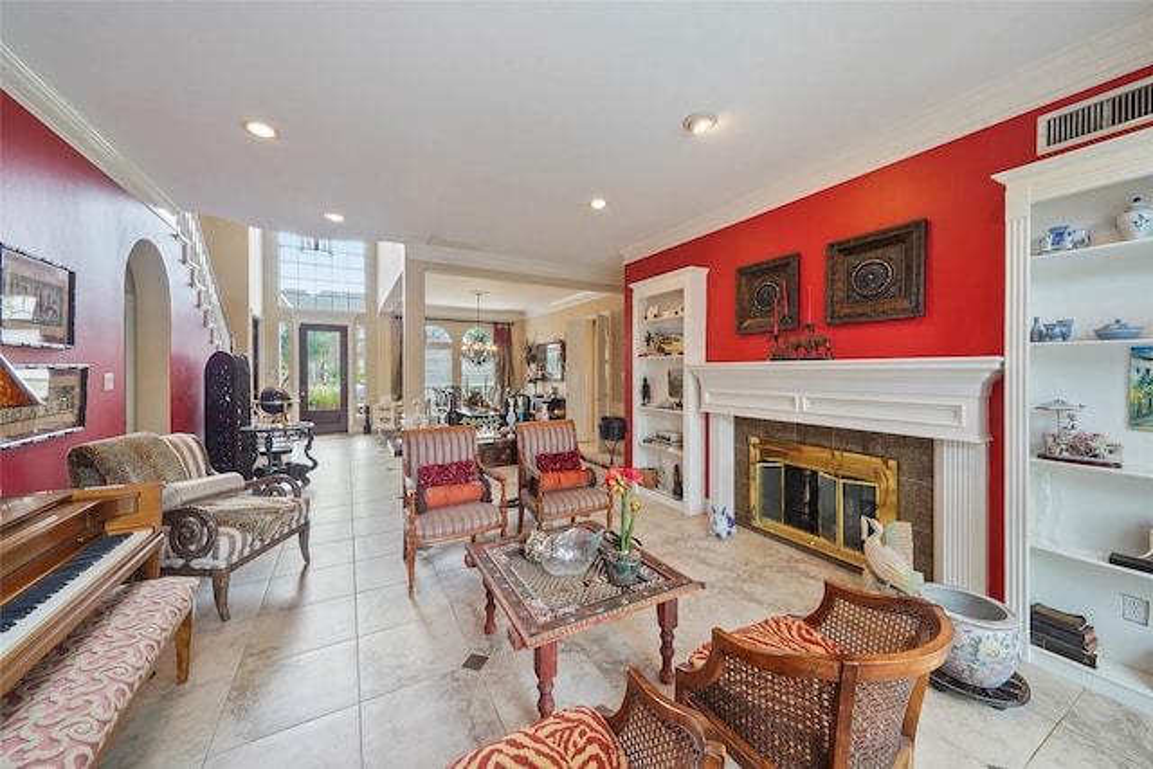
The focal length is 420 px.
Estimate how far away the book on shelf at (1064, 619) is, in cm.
196.6
